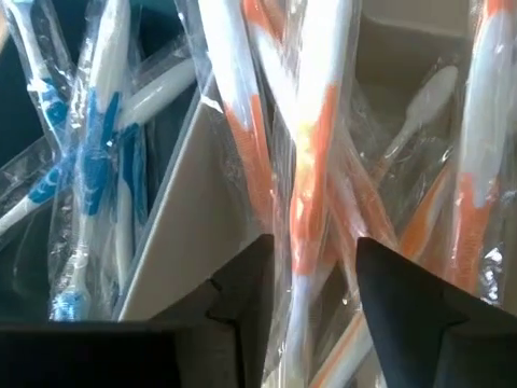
Should the TCP slide left or right to align with the white-bristled toothbrush near <108, 64>?
left
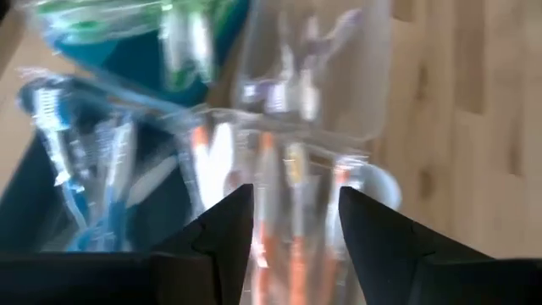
Should the TCP slide left or right to align with the toothbrush near <53, 118>?
left
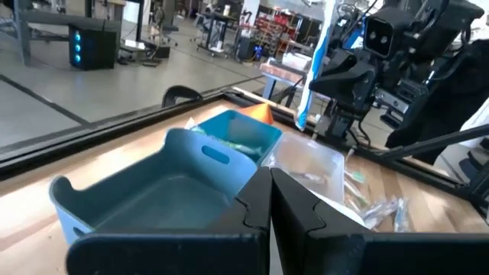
Should the TCP slide left or right to align with the blue bin near <172, 192>?
left
